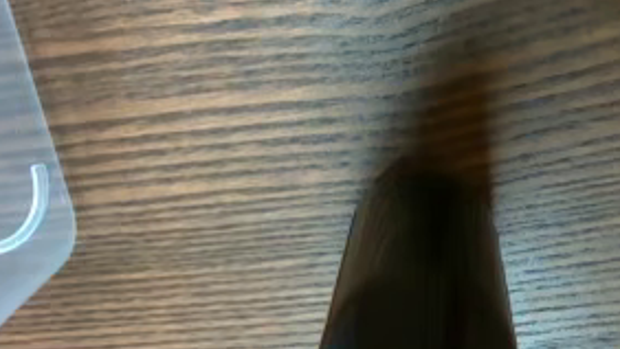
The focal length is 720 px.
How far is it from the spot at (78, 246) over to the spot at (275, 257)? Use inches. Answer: about 2.1 inches
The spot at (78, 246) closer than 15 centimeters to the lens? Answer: no
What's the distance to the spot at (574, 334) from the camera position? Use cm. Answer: about 17.0 centimeters
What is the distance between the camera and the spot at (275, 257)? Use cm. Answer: about 18.3 centimeters
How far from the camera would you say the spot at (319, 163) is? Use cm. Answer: about 17.1 centimeters
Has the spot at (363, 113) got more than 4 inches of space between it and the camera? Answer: yes
